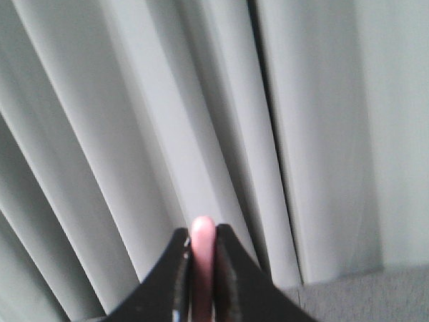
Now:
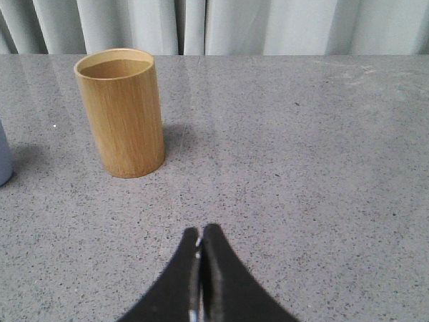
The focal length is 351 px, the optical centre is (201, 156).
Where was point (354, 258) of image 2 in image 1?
out of view
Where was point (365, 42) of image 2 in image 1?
out of view
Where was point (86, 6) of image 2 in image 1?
[141, 259]
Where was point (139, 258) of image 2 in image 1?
out of view
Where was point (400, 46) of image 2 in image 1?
out of view
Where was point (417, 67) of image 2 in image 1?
out of view
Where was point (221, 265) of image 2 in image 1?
on the gripper
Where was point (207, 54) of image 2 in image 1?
[307, 282]
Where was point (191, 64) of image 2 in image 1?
hidden
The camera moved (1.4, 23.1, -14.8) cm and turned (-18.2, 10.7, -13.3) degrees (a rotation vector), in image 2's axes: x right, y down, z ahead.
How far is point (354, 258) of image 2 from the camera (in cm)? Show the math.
Match in image 1: out of view, so can't triangulate
Depth ~ 32.3 cm
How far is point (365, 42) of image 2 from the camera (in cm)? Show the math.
Match in image 1: out of view, so can't triangulate
Depth ~ 69.4 cm
